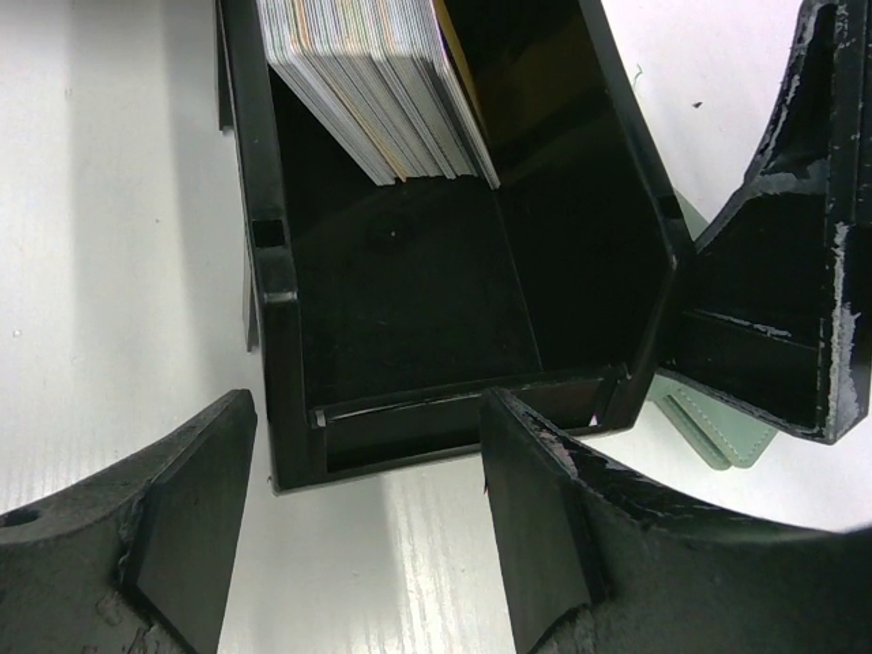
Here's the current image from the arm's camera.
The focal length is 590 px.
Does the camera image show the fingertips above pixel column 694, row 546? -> Yes.
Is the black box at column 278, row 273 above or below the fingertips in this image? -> In the image, the black box at column 278, row 273 is above the fingertips.
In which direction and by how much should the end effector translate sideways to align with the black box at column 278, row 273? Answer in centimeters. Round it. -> 2 cm left, roughly.
